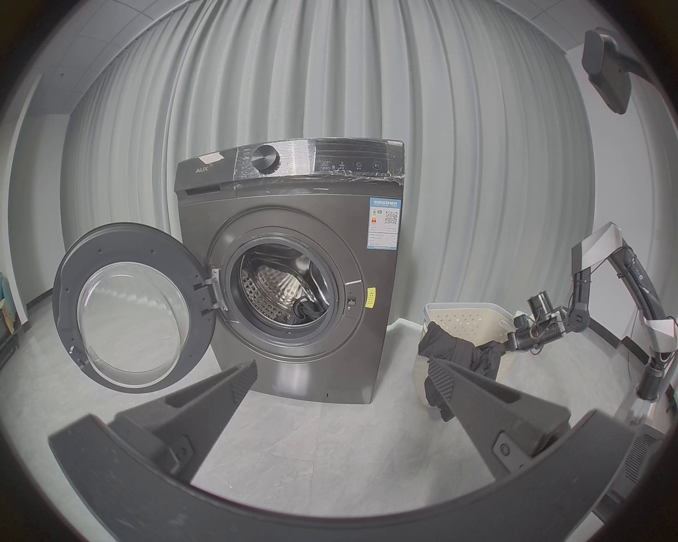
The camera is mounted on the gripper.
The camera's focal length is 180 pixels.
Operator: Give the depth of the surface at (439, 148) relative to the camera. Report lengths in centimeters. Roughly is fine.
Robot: Approx. 78 centimeters
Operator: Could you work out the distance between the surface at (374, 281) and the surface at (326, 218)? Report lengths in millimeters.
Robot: Approx. 184 millimeters
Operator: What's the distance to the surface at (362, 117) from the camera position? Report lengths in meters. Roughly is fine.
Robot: Approx. 0.72 meters
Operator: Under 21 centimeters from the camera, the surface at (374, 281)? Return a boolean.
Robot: False
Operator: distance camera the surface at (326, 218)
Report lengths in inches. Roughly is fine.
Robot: Approx. 15 inches
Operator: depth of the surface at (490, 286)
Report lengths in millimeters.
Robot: Approx. 1004 millimeters
